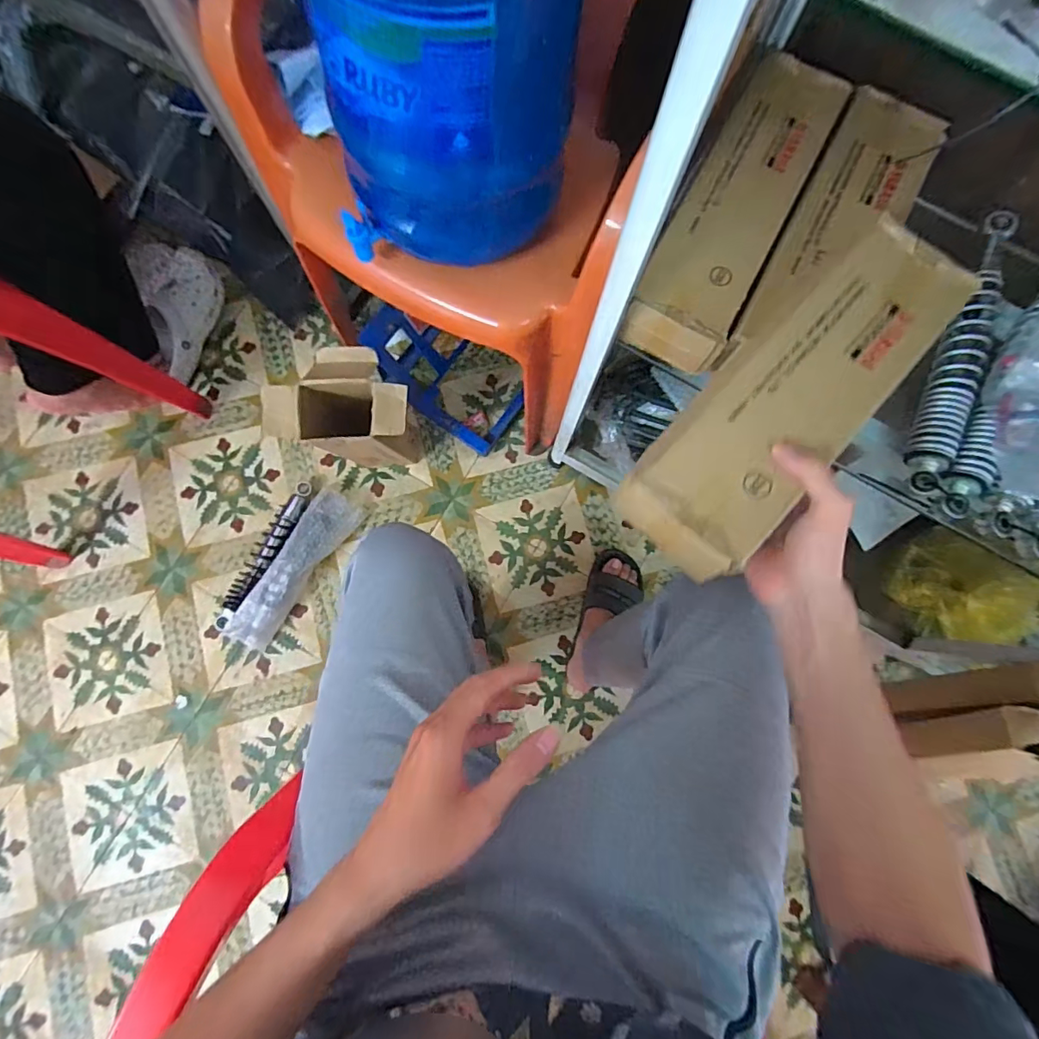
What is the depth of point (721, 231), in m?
0.52
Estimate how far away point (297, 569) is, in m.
0.95
